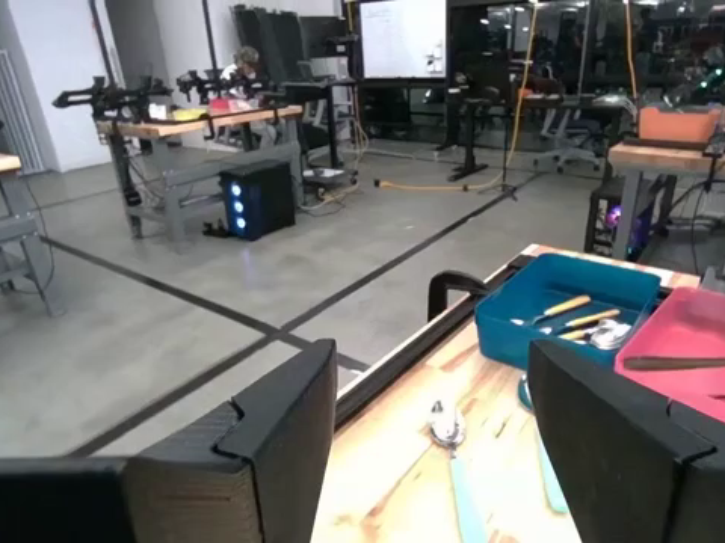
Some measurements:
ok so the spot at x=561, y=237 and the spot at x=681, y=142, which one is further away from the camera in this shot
The spot at x=561, y=237 is more distant.
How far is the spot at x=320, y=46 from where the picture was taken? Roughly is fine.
It's 12 feet away.
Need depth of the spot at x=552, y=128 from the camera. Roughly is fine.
Approximately 16 feet.
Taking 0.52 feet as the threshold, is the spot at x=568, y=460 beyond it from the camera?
no
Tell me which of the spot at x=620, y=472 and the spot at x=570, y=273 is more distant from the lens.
The spot at x=570, y=273, it's more distant.
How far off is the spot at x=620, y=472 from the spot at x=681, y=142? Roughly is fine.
They're about 7 feet apart.
